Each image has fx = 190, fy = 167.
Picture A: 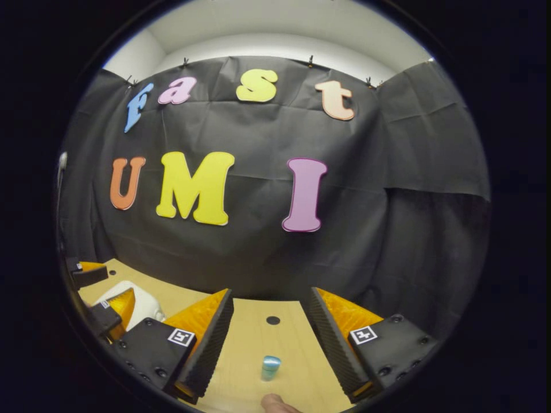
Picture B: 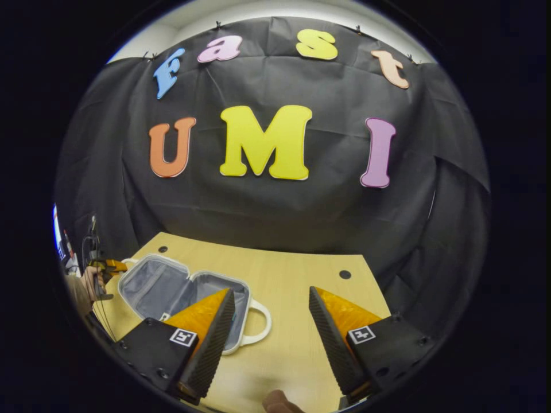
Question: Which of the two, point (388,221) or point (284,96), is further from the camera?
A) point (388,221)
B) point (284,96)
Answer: A

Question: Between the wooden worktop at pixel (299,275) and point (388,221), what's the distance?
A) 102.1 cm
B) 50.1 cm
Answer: B

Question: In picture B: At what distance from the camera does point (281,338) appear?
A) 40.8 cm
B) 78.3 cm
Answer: A

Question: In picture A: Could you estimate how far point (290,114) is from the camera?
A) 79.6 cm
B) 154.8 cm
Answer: A

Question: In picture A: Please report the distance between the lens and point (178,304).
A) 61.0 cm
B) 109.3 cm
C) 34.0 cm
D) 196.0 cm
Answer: A

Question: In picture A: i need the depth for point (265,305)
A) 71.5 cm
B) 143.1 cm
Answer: A

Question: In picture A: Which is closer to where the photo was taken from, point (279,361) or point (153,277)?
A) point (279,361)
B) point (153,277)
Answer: A

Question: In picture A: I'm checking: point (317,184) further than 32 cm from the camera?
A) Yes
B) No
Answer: A

